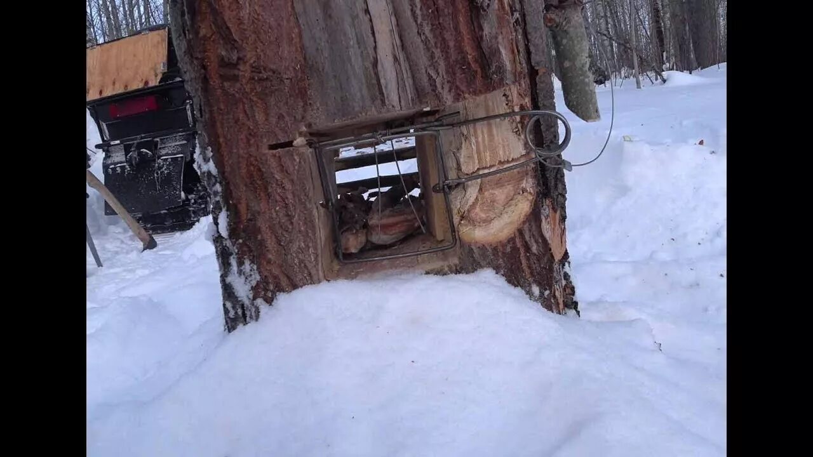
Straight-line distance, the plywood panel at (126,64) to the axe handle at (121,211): 0.91m.
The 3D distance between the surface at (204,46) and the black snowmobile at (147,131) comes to 2.48m.
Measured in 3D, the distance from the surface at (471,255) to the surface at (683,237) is 1.26m.
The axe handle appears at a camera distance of 3.25m.
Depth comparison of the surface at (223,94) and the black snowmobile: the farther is the black snowmobile.
